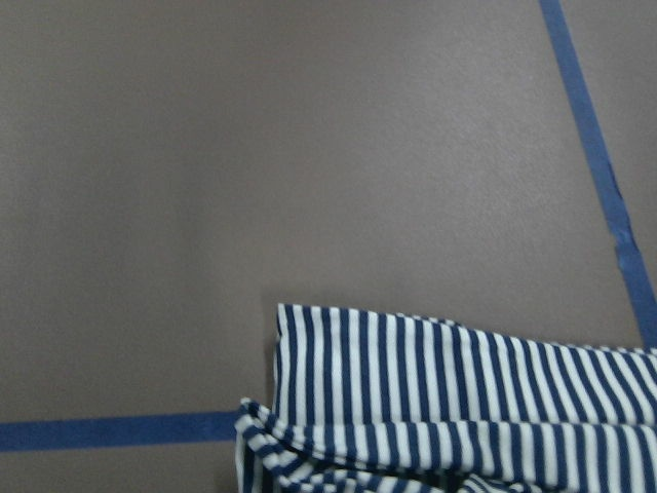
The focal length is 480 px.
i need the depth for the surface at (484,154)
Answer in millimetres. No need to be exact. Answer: Roughly 202 millimetres.
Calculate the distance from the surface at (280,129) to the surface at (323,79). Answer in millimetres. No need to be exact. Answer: My estimate is 32 millimetres.
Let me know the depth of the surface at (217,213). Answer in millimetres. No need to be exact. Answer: Close to 197 millimetres.
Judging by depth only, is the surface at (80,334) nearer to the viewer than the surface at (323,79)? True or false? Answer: True.
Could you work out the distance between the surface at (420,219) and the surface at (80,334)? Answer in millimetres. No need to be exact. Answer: About 139 millimetres, straight-line.
